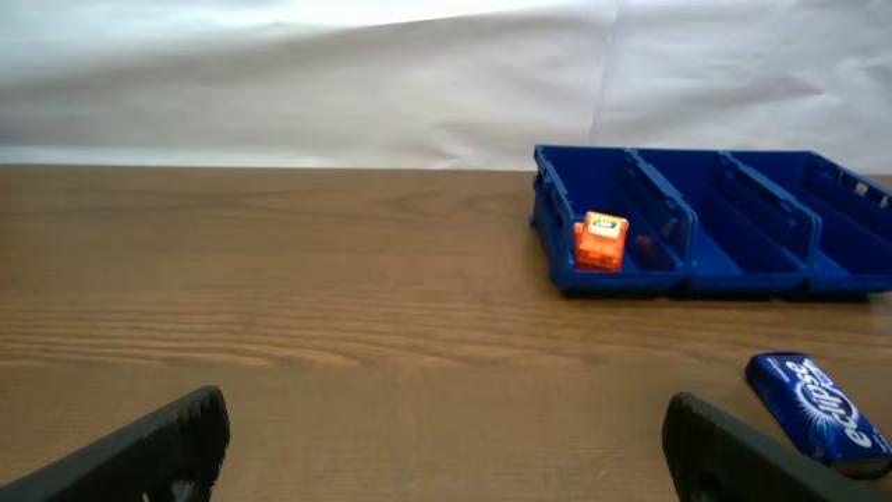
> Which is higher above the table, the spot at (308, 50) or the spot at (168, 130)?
spot at (308, 50)
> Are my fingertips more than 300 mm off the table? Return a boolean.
False
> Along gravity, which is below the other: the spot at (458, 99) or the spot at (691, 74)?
spot at (458, 99)
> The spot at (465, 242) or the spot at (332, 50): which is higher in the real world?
spot at (332, 50)
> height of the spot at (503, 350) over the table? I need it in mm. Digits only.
0
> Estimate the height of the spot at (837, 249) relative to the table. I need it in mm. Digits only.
21
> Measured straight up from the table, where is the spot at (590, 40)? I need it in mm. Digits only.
168
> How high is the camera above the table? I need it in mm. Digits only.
245
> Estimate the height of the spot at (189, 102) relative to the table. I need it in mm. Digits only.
84
